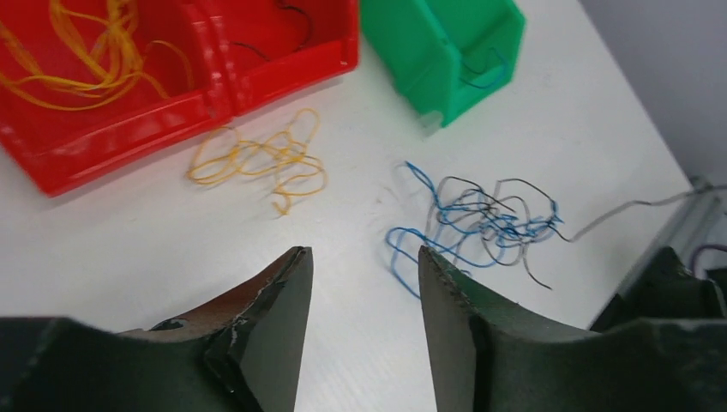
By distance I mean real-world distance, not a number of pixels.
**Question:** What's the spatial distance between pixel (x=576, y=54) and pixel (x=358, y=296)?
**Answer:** 47.9 cm

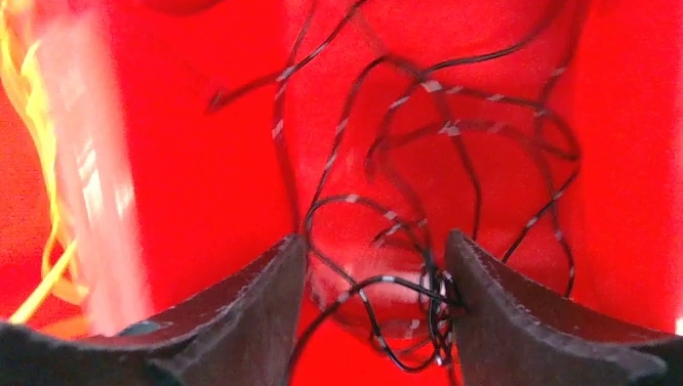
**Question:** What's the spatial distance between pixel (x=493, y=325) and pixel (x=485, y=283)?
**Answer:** 1.0 cm

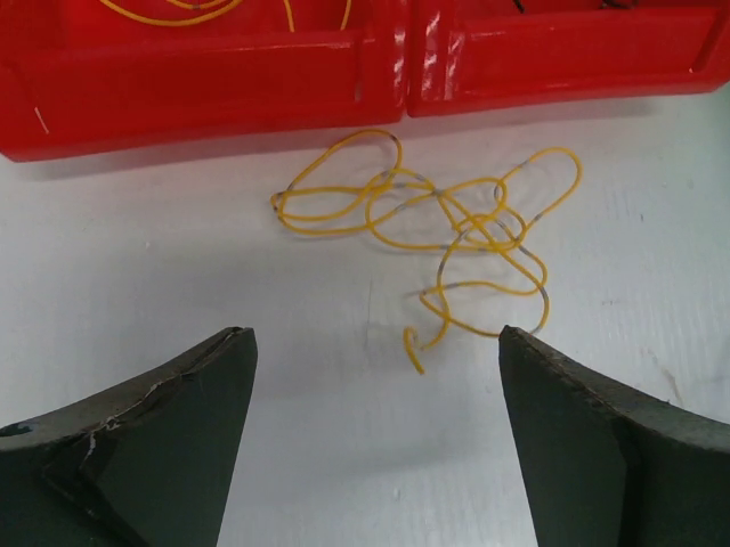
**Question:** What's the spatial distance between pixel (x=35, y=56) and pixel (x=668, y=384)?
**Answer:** 23.4 cm

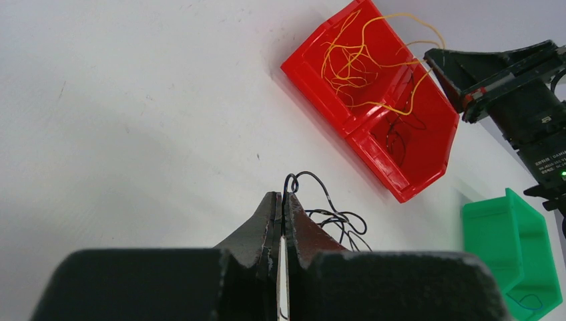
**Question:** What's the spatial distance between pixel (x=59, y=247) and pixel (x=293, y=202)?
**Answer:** 19.0 cm

